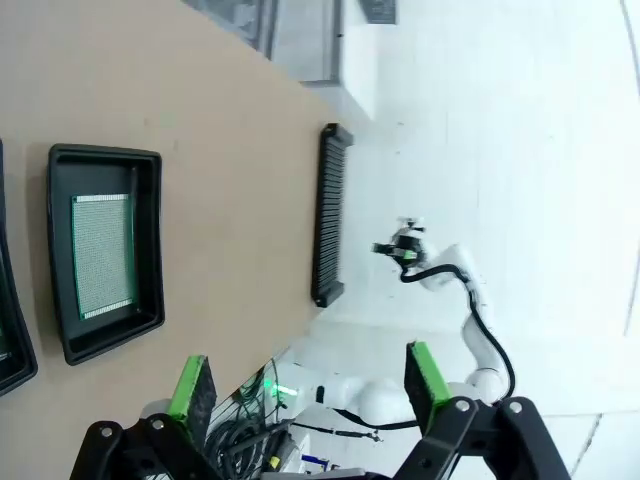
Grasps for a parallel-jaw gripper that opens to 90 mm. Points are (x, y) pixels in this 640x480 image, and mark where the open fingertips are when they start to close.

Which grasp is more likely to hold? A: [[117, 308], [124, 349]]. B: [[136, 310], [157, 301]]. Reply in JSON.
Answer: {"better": "A", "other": "off_balance"}

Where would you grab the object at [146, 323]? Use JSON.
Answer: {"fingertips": [[32, 295], [65, 280]]}

